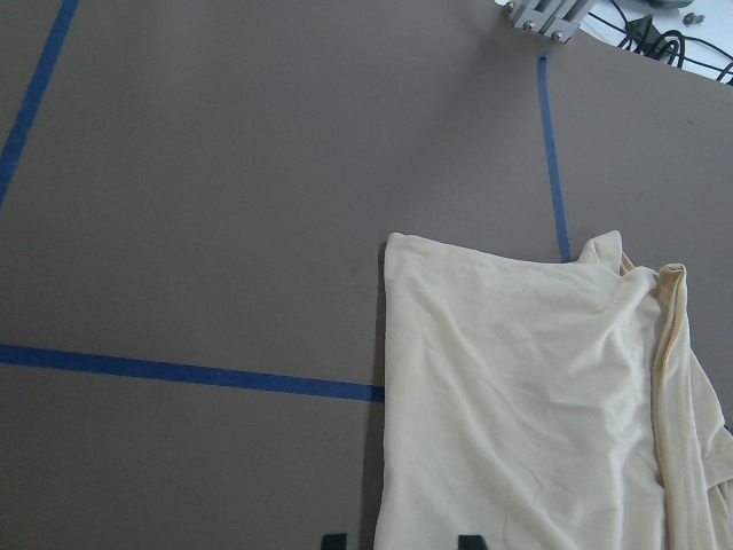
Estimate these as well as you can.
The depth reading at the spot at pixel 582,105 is 51 cm.
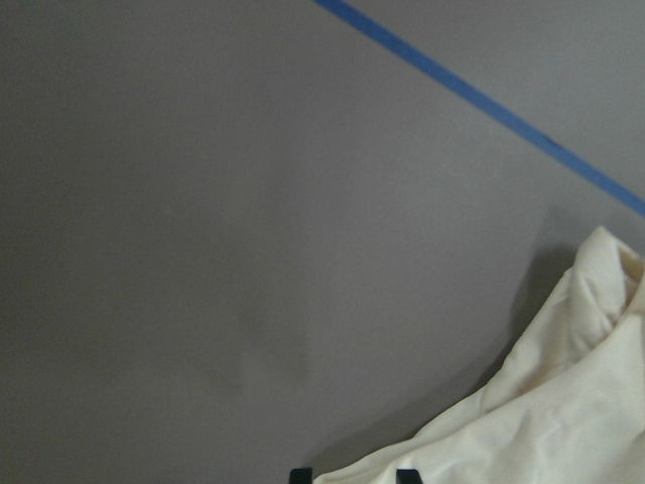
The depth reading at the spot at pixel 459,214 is 24 cm.
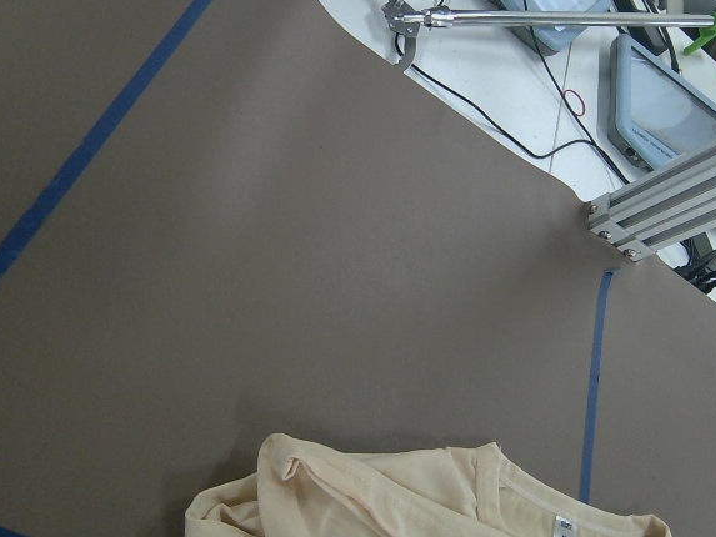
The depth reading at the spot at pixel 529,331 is 45 cm.
